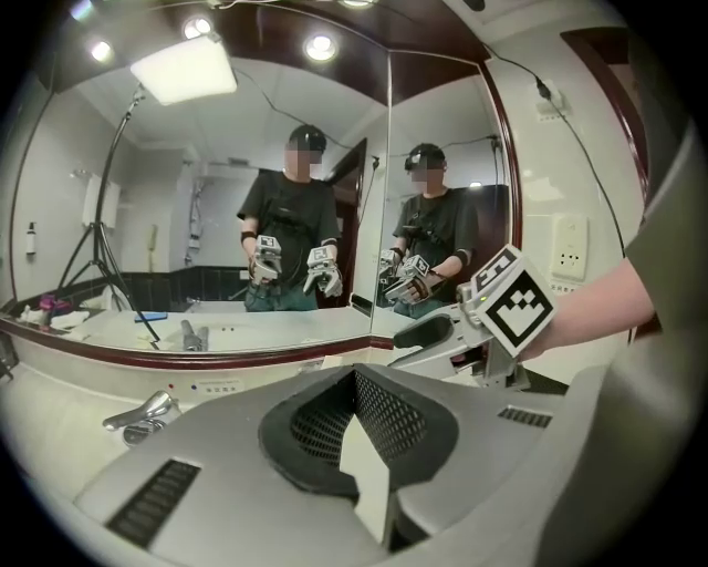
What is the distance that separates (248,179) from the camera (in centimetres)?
176.7

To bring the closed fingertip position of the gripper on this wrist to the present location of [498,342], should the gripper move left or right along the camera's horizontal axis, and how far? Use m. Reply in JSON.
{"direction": "right", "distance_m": 0.125}

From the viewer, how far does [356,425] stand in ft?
0.916

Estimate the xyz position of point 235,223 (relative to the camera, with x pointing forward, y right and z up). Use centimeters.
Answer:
(184.6, -149.9, 75.9)

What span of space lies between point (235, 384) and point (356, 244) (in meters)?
0.922

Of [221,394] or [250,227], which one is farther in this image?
[250,227]

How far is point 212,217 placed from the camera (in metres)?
1.677

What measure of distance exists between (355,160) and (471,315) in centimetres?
129.9

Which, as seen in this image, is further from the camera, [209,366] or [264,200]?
[264,200]

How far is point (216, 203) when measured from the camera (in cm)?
165.5

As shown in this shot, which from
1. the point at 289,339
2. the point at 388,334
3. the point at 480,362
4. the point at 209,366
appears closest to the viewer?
the point at 480,362

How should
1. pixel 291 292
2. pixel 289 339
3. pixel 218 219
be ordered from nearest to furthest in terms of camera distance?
pixel 289 339
pixel 291 292
pixel 218 219

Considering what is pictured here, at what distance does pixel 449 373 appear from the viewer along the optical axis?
0.146 meters

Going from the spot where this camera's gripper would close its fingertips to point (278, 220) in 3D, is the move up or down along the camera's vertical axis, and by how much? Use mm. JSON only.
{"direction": "up", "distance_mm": 370}

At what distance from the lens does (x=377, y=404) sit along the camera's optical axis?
76mm

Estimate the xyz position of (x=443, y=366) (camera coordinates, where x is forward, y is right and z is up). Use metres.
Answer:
(0.146, 0.094, -0.086)

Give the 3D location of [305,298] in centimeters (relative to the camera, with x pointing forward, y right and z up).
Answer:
(95.5, -26.3, -9.9)

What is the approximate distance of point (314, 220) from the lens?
86.5 cm

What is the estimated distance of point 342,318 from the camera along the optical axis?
90.4 centimetres

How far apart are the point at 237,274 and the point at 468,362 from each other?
8.195 ft

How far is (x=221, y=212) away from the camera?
1722 millimetres

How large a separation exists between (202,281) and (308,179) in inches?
81.68

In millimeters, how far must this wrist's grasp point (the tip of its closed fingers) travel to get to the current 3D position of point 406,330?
160

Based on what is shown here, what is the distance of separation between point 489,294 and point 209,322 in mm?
988

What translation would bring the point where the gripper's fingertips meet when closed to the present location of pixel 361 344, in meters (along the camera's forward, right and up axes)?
(0.301, 0.019, -0.109)

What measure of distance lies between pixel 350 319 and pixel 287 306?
14.45 inches

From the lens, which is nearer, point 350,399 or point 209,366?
point 350,399
